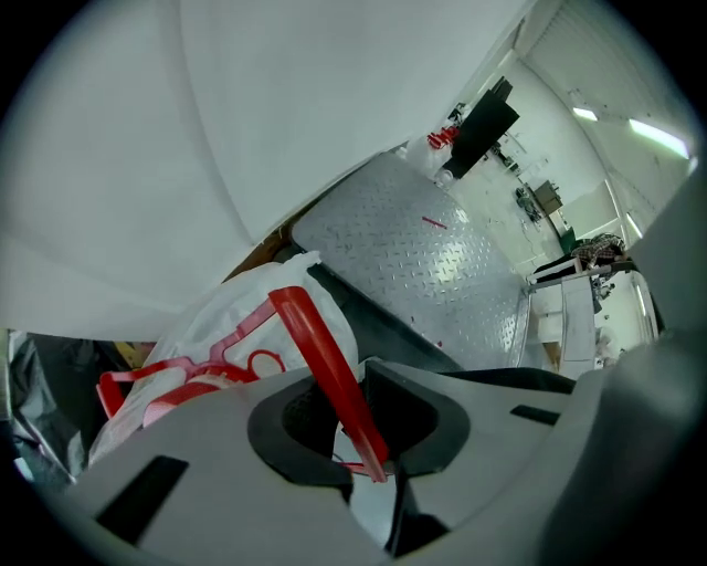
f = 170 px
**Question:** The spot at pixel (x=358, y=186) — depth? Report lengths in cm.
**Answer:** 53.0cm

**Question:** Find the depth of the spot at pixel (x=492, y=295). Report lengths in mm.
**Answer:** 568mm

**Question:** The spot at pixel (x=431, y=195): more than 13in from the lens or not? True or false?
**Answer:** True

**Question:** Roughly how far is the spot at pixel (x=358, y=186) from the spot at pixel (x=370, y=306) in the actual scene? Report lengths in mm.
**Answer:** 420mm

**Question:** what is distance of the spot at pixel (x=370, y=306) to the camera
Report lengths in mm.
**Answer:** 568mm

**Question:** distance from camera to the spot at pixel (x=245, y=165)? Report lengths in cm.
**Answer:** 24.2cm

